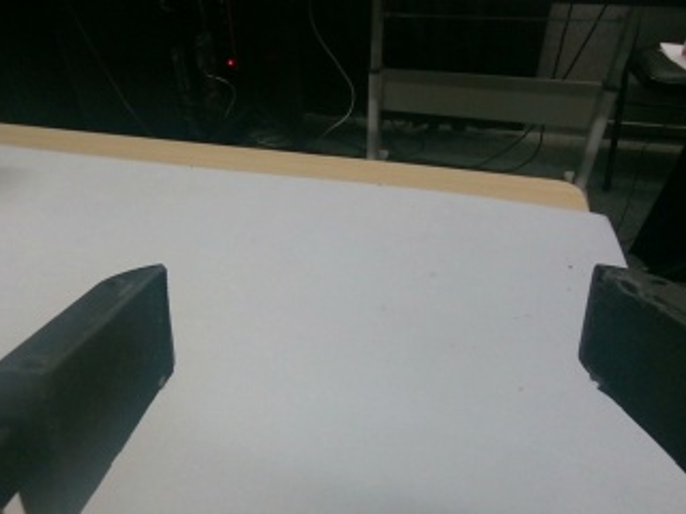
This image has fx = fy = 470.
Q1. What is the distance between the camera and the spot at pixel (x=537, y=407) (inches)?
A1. 9.9 inches

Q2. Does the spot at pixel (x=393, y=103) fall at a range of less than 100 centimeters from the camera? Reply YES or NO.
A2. NO

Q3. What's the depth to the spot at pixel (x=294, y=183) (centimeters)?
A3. 44.7 centimeters

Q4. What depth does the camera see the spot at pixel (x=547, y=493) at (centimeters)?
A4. 21.5 centimeters

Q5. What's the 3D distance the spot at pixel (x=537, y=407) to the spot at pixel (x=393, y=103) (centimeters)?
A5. 155.9 centimeters

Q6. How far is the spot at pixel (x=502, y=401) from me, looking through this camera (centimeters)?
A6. 25.4 centimeters

